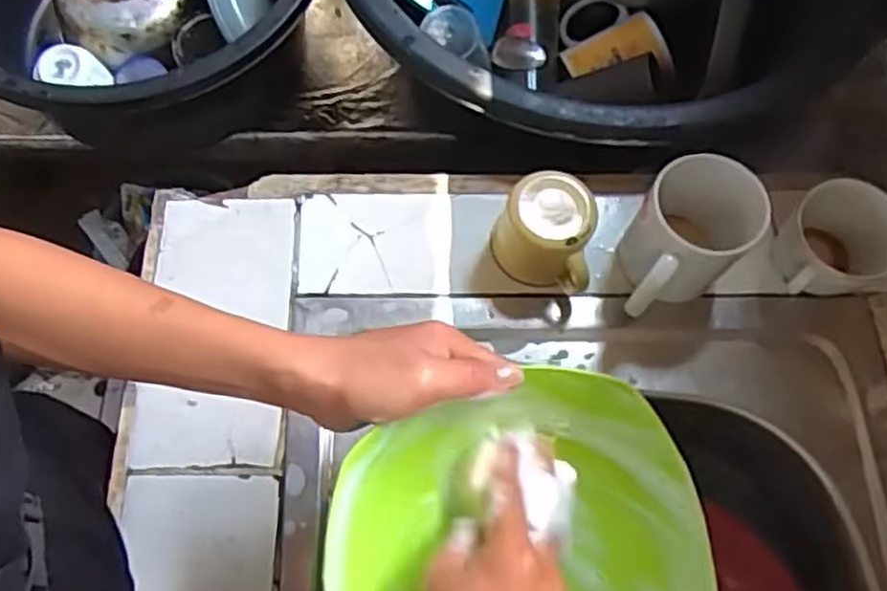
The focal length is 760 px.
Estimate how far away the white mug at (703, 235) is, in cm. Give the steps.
Edges: (623, 309), (765, 186)
True size ≈ 14.3 cm
Size in the image = sqrt((765 - 623)^2 + (309 - 186)^2) = 188 px
Depth = focal length * true size / size in the image = 760 * 14.3 / 188 = 57.8 cm
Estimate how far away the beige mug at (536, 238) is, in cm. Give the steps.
Edges: (546, 170), (546, 288)
True size ≈ 9.3 cm
Size in the image = 288 - 170 = 118 px
Depth = focal length * true size / size in the image = 760 * 9.3 / 118 = 59.9 cm
